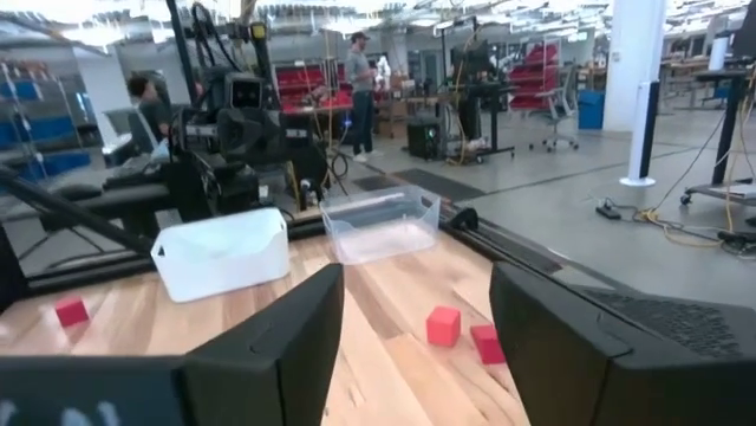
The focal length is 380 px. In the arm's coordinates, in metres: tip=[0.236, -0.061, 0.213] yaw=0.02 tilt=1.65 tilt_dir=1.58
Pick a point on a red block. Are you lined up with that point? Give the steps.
Red block: at (444, 318)
Where the gripper would land if lowered vertically: below the image
Gap right in the image ≈ 0.040 m
Gap up in the image ≈ 0.278 m
Image right, in the arm's axes = (cos(yaw), sin(yaw)) = (cos(0.02), sin(0.02)) = (1.000, 0.020)
Image up, in the arm's axes = (-sin(yaw), cos(yaw)) = (-0.020, 1.000)
Move = gap right * image right + gap up * image up = 0.040 * (1.000, 0.020) + 0.278 * (-0.020, 1.000) = (0.034, 0.279) m
New position = tip + move = (0.236, -0.061) + (0.034, 0.279) = (0.270, 0.218) m
Distance to move = sqrt(0.034^2 + 0.279^2) = 0.281 m
Lined up (within 0.02 m)? 0.281 >= 0.02, so no
